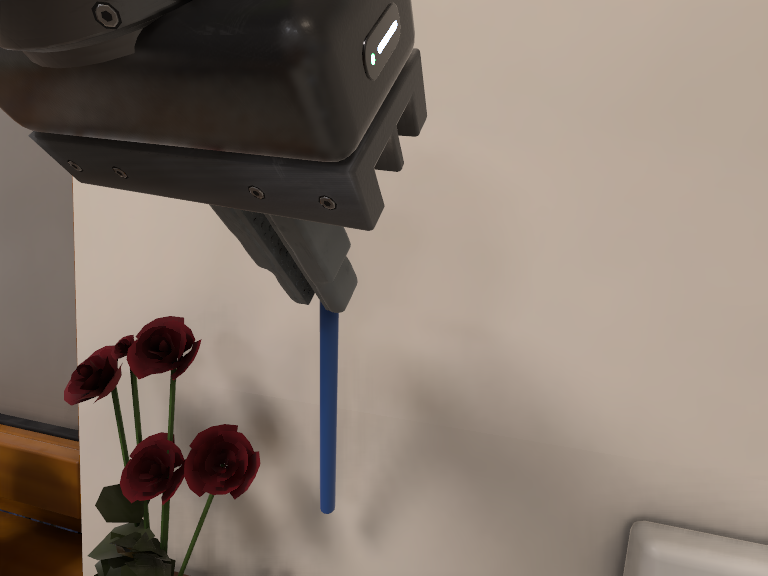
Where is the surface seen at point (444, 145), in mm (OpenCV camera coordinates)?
(38, -89, 244)

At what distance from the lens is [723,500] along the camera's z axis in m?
0.228

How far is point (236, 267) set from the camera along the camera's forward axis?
0.937 ft

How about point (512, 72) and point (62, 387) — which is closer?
point (512, 72)

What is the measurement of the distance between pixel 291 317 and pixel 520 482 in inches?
7.48

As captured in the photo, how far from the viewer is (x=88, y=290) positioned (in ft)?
1.046

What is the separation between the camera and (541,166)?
0.232 m

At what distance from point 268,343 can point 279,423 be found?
0.061 metres

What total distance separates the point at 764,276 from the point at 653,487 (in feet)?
0.449

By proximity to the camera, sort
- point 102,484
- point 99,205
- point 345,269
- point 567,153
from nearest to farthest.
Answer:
point 345,269, point 567,153, point 99,205, point 102,484

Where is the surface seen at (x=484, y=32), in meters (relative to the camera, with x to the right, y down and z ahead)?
(0.060, -0.152, 0.232)

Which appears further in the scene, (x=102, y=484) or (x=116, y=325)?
(x=102, y=484)

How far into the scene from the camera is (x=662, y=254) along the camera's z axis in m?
0.222

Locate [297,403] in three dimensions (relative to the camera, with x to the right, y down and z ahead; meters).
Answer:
(-0.063, 0.085, 0.285)

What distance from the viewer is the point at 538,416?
247mm

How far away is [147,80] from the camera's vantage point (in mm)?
77

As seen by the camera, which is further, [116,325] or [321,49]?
[116,325]

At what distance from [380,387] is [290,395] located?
0.227 ft

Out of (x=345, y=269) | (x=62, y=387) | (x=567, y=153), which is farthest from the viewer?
(x=62, y=387)

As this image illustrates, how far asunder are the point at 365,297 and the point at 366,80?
7.68 inches

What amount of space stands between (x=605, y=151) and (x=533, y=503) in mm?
223

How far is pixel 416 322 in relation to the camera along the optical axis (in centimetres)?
25.9

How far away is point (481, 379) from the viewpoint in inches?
9.96
